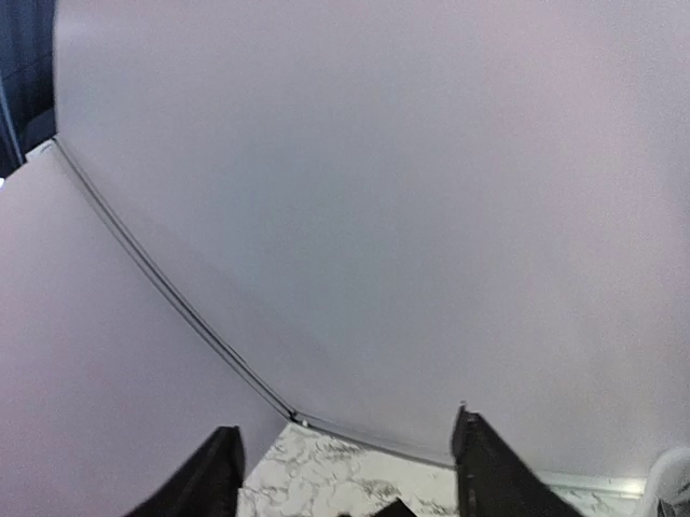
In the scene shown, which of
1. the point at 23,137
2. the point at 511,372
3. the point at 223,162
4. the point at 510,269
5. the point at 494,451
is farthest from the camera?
the point at 23,137

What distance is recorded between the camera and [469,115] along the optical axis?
19.6 cm

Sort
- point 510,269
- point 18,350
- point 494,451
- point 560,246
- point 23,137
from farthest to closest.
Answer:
1. point 23,137
2. point 18,350
3. point 510,269
4. point 560,246
5. point 494,451

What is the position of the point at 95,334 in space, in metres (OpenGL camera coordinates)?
(-0.539, -0.175, -0.700)

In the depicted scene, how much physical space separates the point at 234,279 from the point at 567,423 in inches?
19.58

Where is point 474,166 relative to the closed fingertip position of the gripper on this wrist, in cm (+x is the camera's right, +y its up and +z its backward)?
(8.5, 10.8, -12.3)

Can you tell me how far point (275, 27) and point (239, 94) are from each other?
78 mm

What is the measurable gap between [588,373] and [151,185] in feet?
2.01

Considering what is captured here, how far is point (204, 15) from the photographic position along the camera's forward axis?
247 millimetres

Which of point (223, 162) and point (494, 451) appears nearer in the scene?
point (494, 451)

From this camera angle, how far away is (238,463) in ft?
0.30

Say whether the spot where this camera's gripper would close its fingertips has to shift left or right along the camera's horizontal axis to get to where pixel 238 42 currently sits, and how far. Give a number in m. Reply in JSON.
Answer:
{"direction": "left", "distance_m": 0.077}

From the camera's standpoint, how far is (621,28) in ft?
0.38

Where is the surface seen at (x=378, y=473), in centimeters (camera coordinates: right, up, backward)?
(7.9, -40.5, -61.0)

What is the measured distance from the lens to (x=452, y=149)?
0.22m

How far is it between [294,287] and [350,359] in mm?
136

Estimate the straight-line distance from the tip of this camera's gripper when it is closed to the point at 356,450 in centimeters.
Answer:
69.6

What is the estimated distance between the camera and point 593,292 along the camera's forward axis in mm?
216

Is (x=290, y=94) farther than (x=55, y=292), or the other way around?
(x=55, y=292)

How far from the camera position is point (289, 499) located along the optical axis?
2.201ft

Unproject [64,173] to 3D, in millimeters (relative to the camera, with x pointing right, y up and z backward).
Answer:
(-642, 194, -700)

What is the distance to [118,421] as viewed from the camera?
2.257ft

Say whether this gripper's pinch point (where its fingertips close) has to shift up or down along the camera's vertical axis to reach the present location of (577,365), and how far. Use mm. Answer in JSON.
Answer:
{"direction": "down", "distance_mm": 43}

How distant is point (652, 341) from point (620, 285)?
0.213ft

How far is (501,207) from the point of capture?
0.733 ft

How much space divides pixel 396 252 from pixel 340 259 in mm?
71

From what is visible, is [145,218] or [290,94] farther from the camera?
[145,218]
